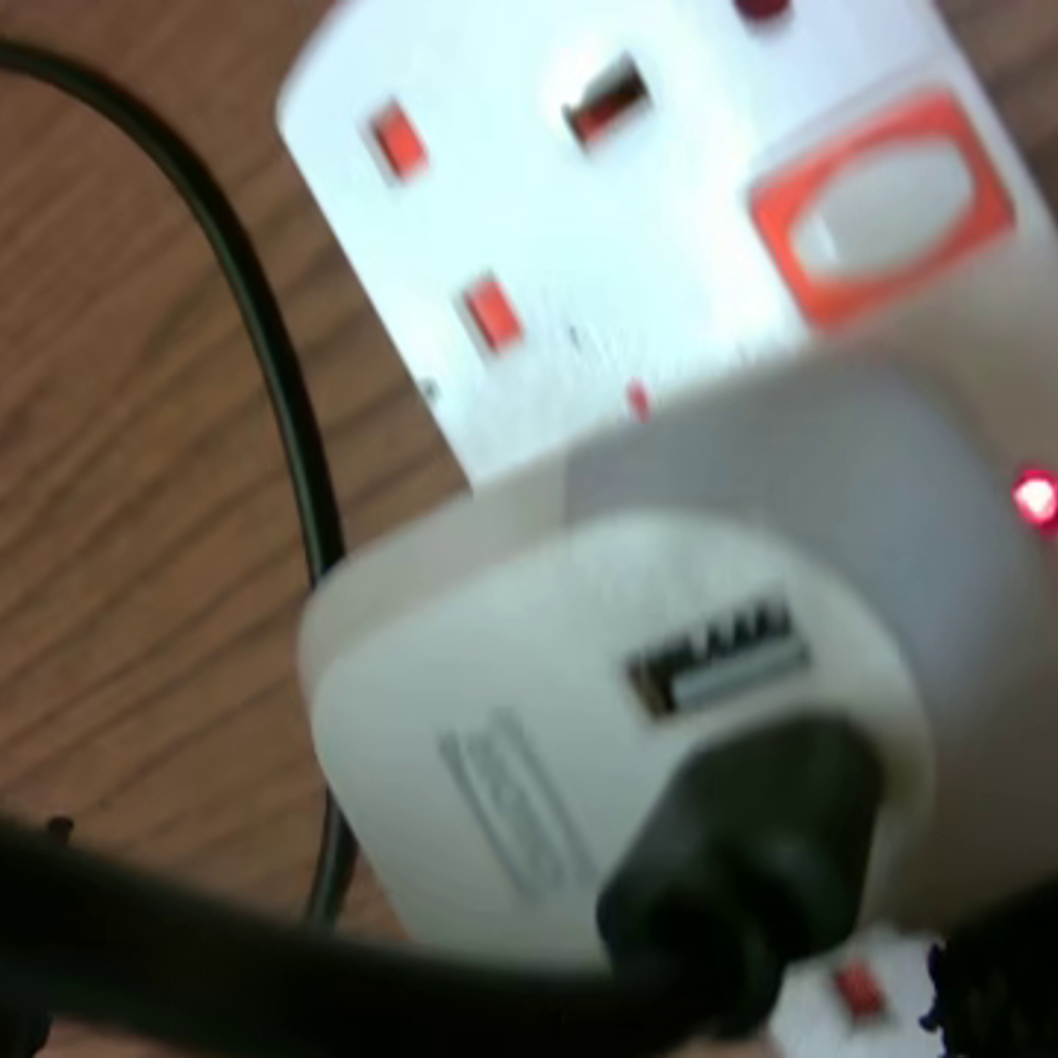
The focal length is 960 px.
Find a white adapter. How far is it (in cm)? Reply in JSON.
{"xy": [768, 559], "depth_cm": 6.6}
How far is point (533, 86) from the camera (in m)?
0.100
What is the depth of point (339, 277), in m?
0.144
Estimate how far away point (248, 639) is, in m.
0.168
